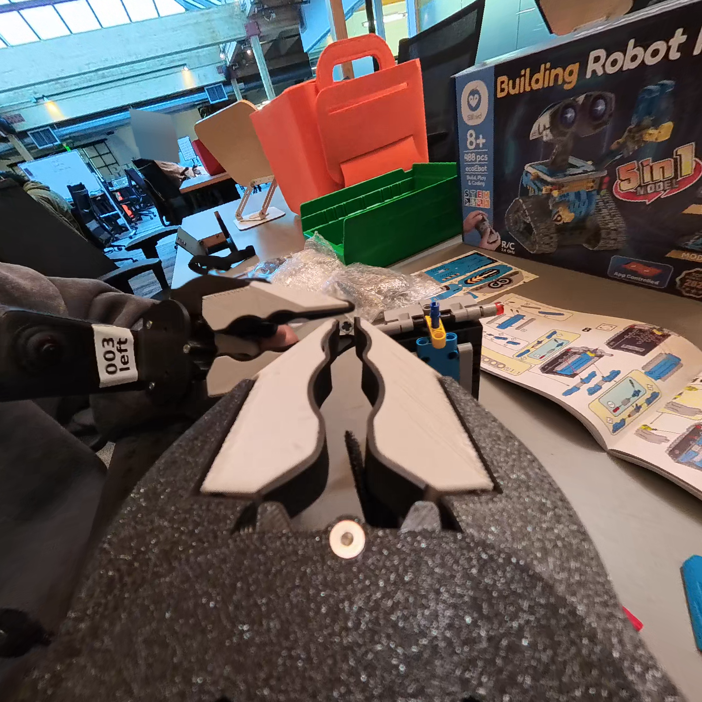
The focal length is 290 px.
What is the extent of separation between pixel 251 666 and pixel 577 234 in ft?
1.499

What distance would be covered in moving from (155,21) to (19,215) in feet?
20.900

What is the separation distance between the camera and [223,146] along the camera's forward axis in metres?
1.000

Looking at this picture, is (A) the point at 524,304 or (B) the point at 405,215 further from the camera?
(B) the point at 405,215

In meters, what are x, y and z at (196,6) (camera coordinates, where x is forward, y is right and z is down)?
(4.835, -2.542, -5.658)

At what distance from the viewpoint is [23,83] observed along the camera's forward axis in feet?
13.902

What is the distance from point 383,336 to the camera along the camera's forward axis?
0.381ft

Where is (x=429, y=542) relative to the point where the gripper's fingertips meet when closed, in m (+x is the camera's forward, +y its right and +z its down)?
(-0.101, 0.014, 0.048)

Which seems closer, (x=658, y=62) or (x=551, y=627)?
(x=551, y=627)

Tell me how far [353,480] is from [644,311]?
331 millimetres

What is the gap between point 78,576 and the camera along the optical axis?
0.199 metres

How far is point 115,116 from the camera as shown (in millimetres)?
4972

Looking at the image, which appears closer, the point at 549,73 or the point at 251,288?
the point at 251,288

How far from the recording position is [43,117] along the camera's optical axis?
456.9 cm

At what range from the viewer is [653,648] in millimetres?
134

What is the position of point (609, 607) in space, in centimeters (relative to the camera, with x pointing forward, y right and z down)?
(4.7, 4.1, 4.1)

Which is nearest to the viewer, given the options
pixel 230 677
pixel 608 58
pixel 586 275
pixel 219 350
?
pixel 230 677

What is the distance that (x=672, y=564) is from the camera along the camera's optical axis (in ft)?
0.504

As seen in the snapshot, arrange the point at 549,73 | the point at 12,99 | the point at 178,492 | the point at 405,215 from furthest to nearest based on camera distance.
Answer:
the point at 12,99, the point at 405,215, the point at 549,73, the point at 178,492

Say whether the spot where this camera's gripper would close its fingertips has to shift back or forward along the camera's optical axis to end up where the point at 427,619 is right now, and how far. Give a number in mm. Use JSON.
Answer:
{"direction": "back", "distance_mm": 110}

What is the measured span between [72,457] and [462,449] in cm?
37.1

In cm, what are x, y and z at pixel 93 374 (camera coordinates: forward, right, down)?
(17.5, -15.3, 1.4)

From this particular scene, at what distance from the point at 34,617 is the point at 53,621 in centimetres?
1.2

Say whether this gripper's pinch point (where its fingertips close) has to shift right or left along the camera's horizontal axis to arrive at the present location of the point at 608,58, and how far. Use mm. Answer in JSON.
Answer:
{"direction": "right", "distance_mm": 221}

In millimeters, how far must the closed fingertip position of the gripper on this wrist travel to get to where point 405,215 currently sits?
388

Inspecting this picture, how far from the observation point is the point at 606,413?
207 millimetres

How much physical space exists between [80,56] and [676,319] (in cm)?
747.6
